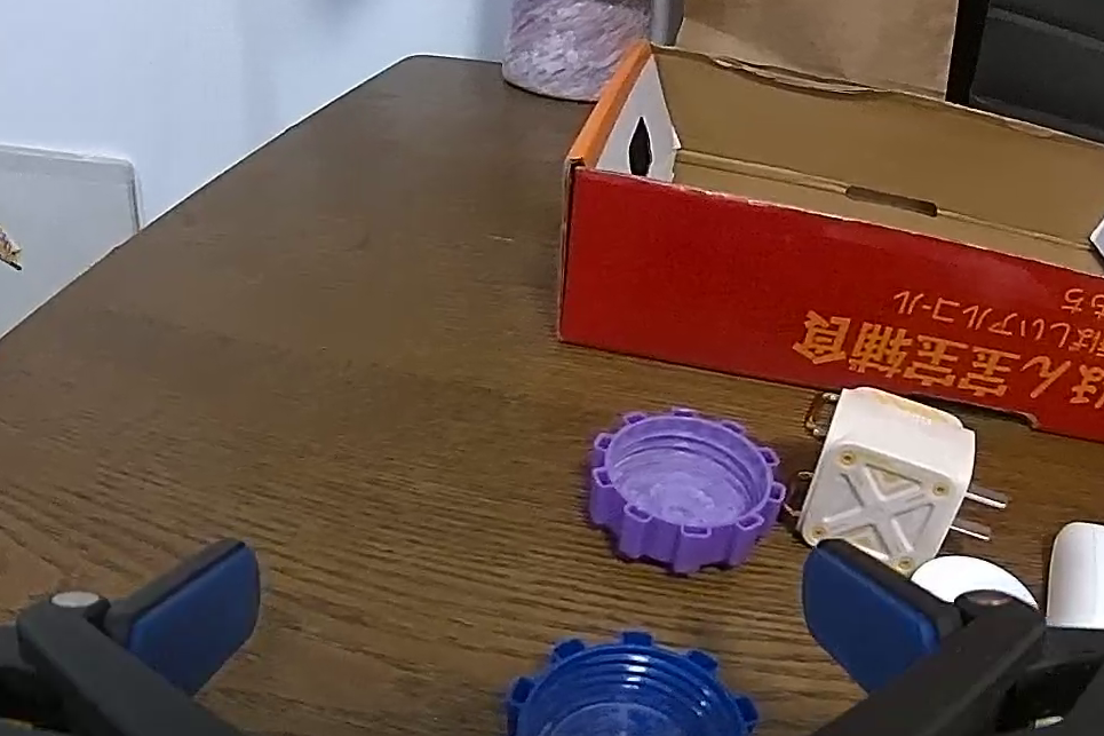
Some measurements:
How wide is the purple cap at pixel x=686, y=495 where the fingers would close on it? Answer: 0.055 m.
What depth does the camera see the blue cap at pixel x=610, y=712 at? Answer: 0.166 m.
